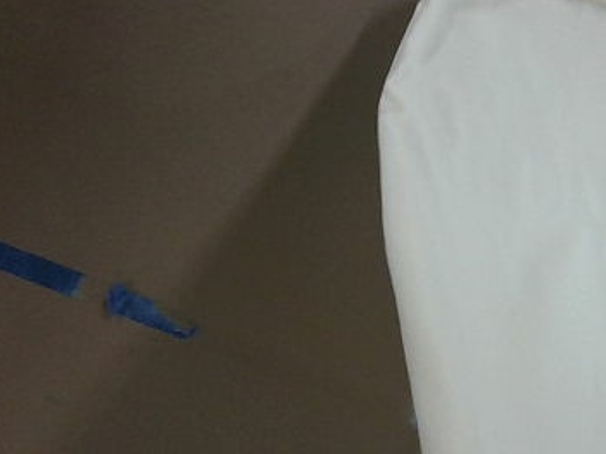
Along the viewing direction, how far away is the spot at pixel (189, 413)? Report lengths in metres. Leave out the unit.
0.328
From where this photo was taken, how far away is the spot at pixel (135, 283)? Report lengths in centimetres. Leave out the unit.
32.7
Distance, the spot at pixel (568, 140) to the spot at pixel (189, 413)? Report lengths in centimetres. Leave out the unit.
19.4
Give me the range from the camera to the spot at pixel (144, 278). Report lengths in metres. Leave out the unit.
0.328
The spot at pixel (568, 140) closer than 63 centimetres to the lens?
yes
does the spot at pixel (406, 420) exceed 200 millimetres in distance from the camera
yes
